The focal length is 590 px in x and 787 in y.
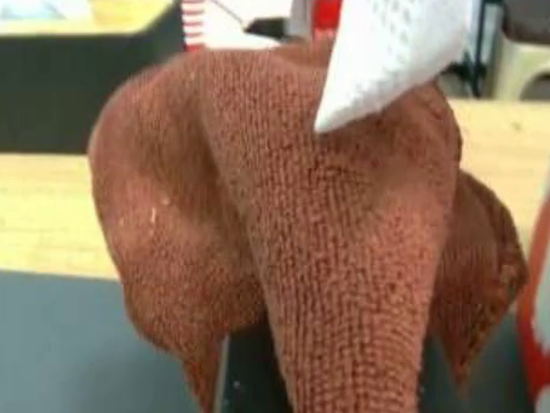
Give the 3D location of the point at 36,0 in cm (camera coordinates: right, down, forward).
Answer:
(-20.2, -13.0, 51.5)

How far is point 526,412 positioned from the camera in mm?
289

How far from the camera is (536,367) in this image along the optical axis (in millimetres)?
255

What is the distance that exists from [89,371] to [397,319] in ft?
0.860

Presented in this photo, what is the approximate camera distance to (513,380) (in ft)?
1.003

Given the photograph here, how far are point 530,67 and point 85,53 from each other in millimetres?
1392

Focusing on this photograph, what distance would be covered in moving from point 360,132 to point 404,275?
26mm

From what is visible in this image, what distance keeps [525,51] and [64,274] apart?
1.467 meters

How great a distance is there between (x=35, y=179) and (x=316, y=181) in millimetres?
434

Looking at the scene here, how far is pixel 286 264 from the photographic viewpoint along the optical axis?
4.34 inches

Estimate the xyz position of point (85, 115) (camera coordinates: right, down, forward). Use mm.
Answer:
(-161, -56, 510)

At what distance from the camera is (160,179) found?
0.492 ft

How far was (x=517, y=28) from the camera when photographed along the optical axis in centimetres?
162.6

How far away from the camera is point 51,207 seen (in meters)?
0.462

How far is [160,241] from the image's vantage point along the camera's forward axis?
0.480 ft

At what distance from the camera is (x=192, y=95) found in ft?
0.473

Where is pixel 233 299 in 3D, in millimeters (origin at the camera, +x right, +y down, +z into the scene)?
(-10, 17, 137)
